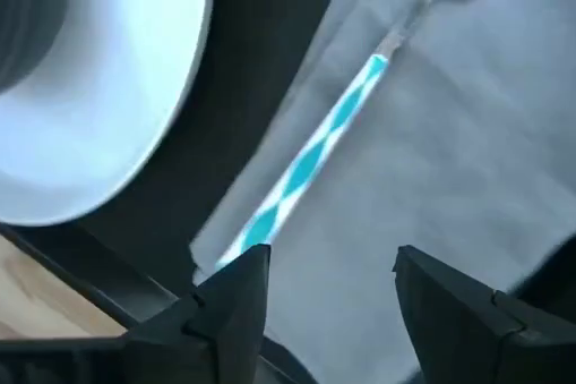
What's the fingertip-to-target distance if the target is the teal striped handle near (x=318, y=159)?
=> approx 62 mm
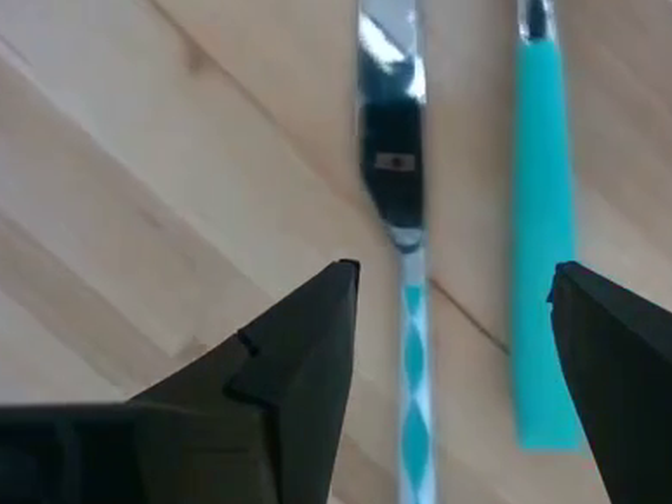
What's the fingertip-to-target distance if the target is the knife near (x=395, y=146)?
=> approx 57 mm
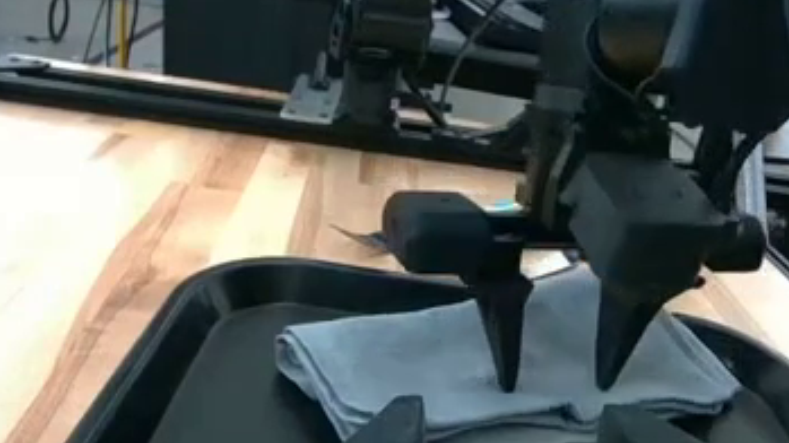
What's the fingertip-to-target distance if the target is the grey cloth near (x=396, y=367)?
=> approx 265 mm
